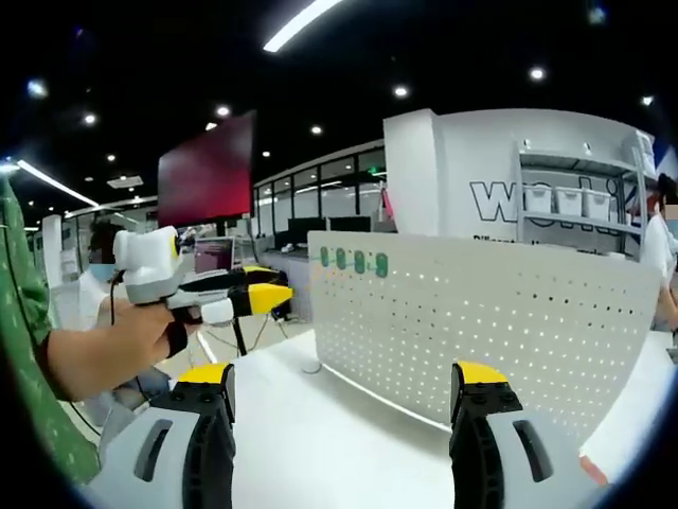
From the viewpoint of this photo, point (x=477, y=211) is 2.230 m away.
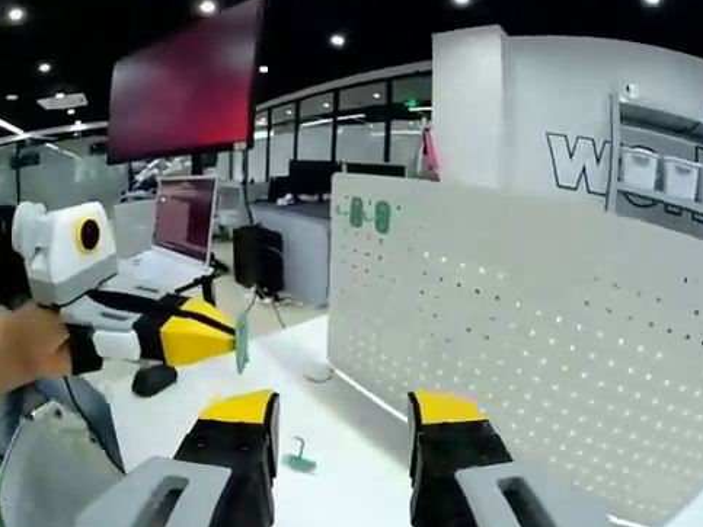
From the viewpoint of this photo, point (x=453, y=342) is 0.369 m away.
